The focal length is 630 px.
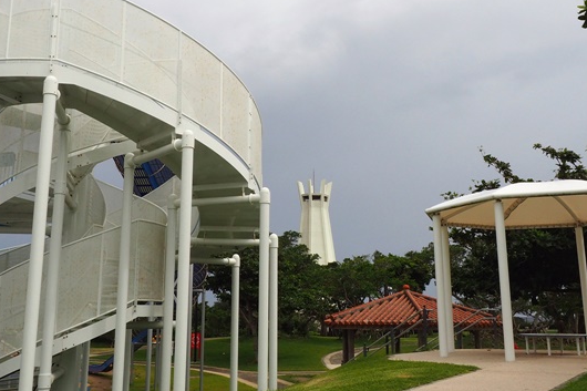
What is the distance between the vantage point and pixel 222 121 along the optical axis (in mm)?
12496

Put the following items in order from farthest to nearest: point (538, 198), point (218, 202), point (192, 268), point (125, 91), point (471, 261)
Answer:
1. point (471, 261)
2. point (192, 268)
3. point (538, 198)
4. point (218, 202)
5. point (125, 91)

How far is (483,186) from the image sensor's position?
26.3 meters

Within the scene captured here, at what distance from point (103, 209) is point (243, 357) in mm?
27431

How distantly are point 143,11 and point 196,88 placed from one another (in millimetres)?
1717

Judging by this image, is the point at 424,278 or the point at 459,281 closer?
the point at 459,281

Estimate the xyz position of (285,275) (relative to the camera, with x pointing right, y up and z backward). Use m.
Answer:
(-0.57, -5.42, -43.18)

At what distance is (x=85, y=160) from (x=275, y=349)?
7.06 m

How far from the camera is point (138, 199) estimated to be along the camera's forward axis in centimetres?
1466

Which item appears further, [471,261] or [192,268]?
[471,261]

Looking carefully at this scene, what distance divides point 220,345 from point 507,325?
3688 centimetres

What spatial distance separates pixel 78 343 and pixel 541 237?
677 inches

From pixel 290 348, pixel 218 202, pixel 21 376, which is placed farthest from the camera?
pixel 290 348

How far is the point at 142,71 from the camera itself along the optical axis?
1091cm

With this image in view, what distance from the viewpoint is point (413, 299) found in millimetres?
23872

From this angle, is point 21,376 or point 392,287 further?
point 392,287

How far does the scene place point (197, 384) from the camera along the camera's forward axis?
28.0 metres

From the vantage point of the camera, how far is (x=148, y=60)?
434 inches

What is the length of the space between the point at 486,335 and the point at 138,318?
2030cm

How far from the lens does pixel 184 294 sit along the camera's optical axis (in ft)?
35.9

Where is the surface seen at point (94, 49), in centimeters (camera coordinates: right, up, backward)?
(-334, 246, -1043)

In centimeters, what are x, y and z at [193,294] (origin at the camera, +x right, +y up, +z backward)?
(-422, -413, -2660)

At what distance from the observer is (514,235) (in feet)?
74.6
